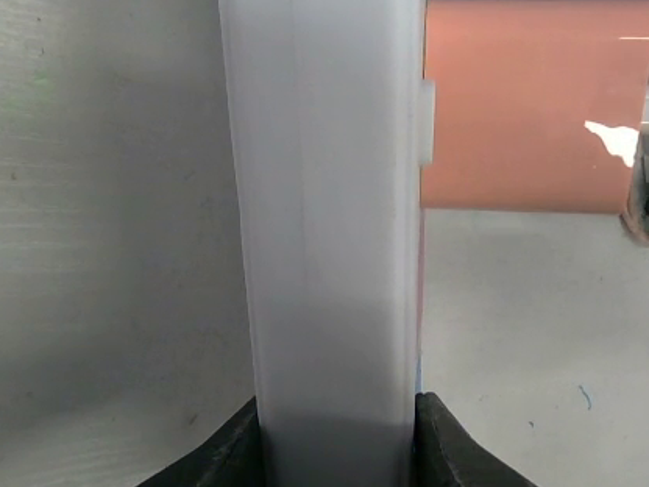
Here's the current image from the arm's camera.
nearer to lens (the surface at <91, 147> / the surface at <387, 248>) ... the surface at <387, 248>
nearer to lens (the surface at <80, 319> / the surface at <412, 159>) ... the surface at <412, 159>
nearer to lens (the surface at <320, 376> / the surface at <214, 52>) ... the surface at <320, 376>
